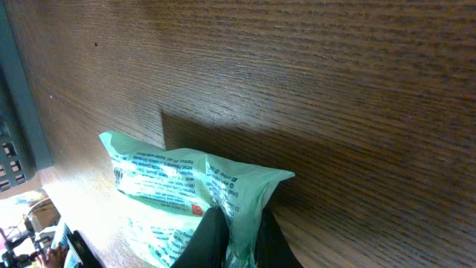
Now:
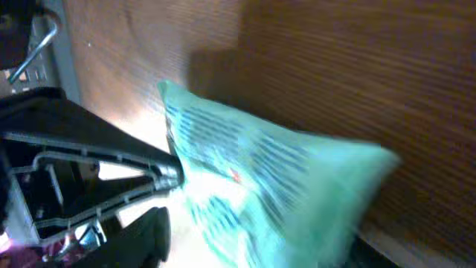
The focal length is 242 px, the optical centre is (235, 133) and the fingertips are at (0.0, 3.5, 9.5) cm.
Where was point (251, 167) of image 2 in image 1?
[208, 196]
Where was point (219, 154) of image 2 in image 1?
[176, 191]
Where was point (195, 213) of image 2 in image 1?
[161, 252]
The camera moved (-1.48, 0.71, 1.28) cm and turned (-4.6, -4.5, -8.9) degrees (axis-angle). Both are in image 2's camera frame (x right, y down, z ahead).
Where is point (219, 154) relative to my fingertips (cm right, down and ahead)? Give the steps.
Same point in image 1: (176, 191)
Lens distortion: small
Corrected for the turn = (176, 191) rotated by (4.6, 4.5, 8.9) degrees = (190, 162)
Parallax in x = 190 − 219 = -29 px
Pixels from centre = 190 − 235 = -45 px
Depth = (focal length × move right − pixels from centre × move ahead) / parallax = (242 × (-1.48) − (-45) × 1.28) / (-29) = (-358.16 − (-57.6)) / (-29) = -300.56 / (-29) = 10.4 cm
Right of the camera = (x − centre x) × depth / focal length = (219 − 235) × 10.4 / 242 = -0.7 cm
Down from the camera = (y − centre y) × depth / focal length = (154 − 133) × 10.4 / 242 = 0.9 cm
Offset = (right, down, depth) − fingertips = (-0.7, 0.9, 10.4) − (0.0, 3.5, 9.5) = (-0.7, -2.6, 0.9) cm
Between the fingers? no
